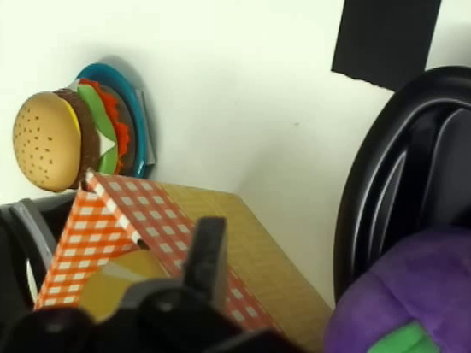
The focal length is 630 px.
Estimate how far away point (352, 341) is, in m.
0.232
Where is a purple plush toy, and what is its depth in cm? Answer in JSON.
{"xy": [430, 315], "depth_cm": 22.2}
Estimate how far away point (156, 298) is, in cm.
11.6
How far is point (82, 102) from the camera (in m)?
0.398
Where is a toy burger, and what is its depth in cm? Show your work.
Location: (81, 123)
Opposite edges: (13, 138), (144, 116)
Apparent size = √((144 − 13)² + (138 − 116)²) = 133 px
True size ≈ 8.4 cm
Depth = focal length × true size ÷ apparent size = 630 × 8.4 ÷ 133 = 39.8 cm
